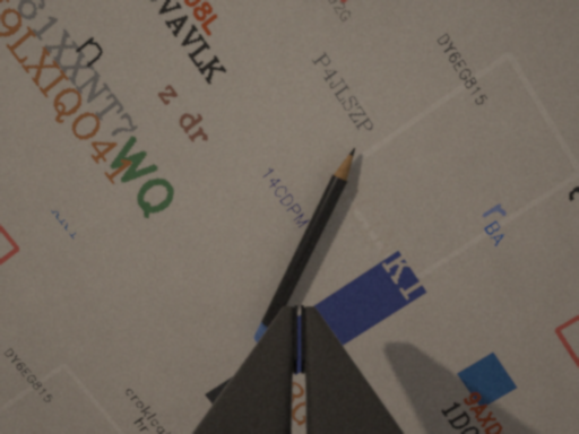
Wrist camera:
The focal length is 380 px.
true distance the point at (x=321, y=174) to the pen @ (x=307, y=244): 3.1 cm
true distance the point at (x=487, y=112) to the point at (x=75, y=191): 18.5 cm
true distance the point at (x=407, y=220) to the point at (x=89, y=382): 17.2 cm
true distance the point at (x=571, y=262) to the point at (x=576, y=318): 2.7 cm
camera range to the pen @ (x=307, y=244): 16.3 cm
